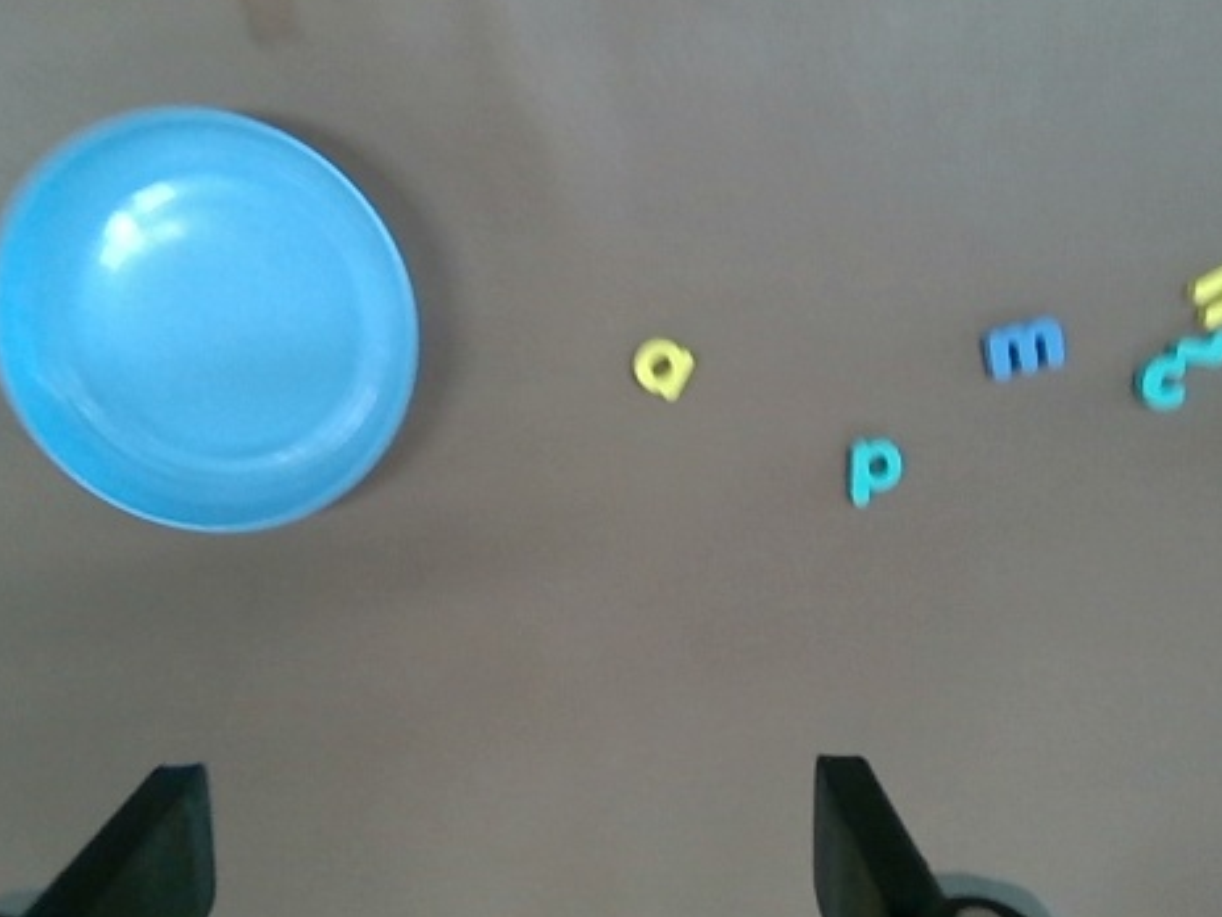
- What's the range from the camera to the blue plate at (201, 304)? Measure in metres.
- Roughly 0.489 metres.
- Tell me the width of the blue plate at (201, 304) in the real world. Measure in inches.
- The blue plate at (201, 304): about 7.9 inches.
